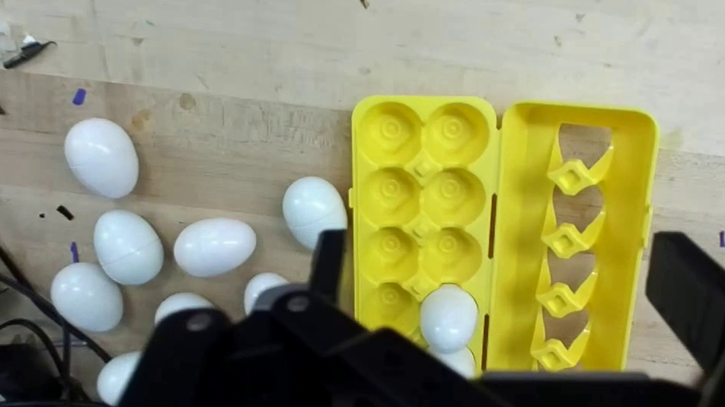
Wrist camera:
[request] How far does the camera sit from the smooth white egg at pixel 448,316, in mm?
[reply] 414
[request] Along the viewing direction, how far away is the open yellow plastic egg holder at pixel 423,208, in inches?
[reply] 16.4
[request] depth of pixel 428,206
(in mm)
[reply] 423
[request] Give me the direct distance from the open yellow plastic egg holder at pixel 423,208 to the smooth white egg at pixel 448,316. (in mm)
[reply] 83
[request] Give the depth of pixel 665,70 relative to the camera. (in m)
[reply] 0.395
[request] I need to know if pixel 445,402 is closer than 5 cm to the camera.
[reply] No.
